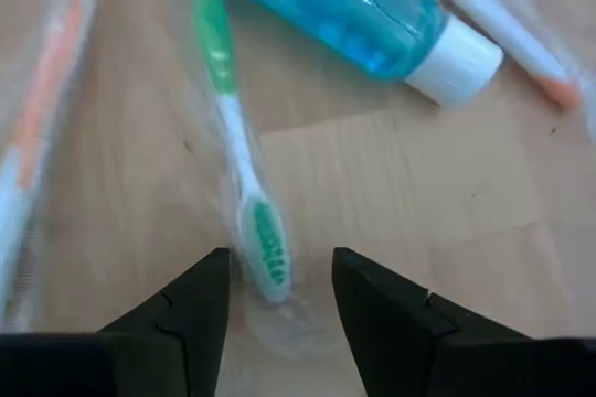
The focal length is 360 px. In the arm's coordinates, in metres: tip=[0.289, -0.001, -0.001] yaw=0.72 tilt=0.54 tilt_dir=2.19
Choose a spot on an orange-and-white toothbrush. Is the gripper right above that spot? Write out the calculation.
Orange-and-white toothbrush: at (12, 178)
Spot straight below the gripper: (279, 261)
Error right in the picture ≈ -0.083 m
Error up in the picture ≈ 0.025 m
Picture right, in the arm's axes = (cos(yaw), sin(yaw)) = (cos(0.72), sin(0.72)) = (0.752, 0.659)
Picture up, in the arm's axes = (-sin(yaw), cos(yaw)) = (-0.659, 0.752)
Move = error right * picture right + error up * picture up = -0.083 * (0.752, 0.659) + 0.025 * (-0.659, 0.752) = (-0.079, -0.036) m
Goal = tip + move = (0.289, -0.001) + (-0.079, -0.036) = (0.210, -0.037) m
Length of the move = sqrt((-0.079)^2 + (-0.036)^2) = 0.087 m
Lined up (within 0.02 m)? 0.087 >= 0.02, so no
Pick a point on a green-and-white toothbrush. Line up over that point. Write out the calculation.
Green-and-white toothbrush: at (242, 165)
Spot straight below the gripper: (279, 261)
Error right in the picture ≈ -0.012 m
Error up in the picture ≈ 0.030 m
Picture right, in the arm's axes = (cos(yaw), sin(yaw)) = (cos(0.72), sin(0.72)) = (0.752, 0.659)
Picture up, in the arm's axes = (-sin(yaw), cos(yaw)) = (-0.659, 0.752)
Move = error right * picture right + error up * picture up = -0.012 * (0.752, 0.659) + 0.030 * (-0.659, 0.752) = (-0.029, 0.015) m
Goal = tip + move = (0.289, -0.001) + (-0.029, 0.015) = (0.260, 0.014) m
Length of the move = sqrt((-0.029)^2 + 0.015^2) = 0.033 m
Lined up to begin with (within 0.02 m)? 0.033 >= 0.02, so no
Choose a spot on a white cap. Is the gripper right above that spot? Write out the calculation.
White cap: at (455, 61)
Spot straight below the gripper: (279, 261)
Error right in the picture ≈ 0.055 m
Error up in the picture ≈ 0.062 m
Picture right, in the arm's axes = (cos(yaw), sin(yaw)) = (cos(0.72), sin(0.72)) = (0.752, 0.659)
Picture up, in the arm's axes = (-sin(yaw), cos(yaw)) = (-0.659, 0.752)
Move = error right * picture right + error up * picture up = 0.055 * (0.752, 0.659) + 0.062 * (-0.659, 0.752) = (0.001, 0.083) m
Goal = tip + move = (0.289, -0.001) + (0.001, 0.083) = (0.290, 0.082) m
Length of the move = sqrt(0.001^2 + 0.083^2) = 0.083 m
Lined up (within 0.02 m)? 0.083 >= 0.02, so no
